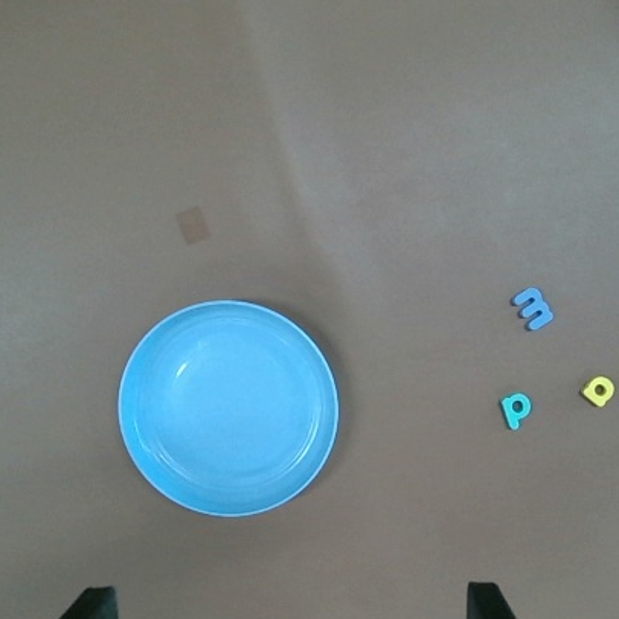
Q1. Grasp planning: width of the blue plate near 227,400? Report lengths in mm. Digits only.
A1. 196

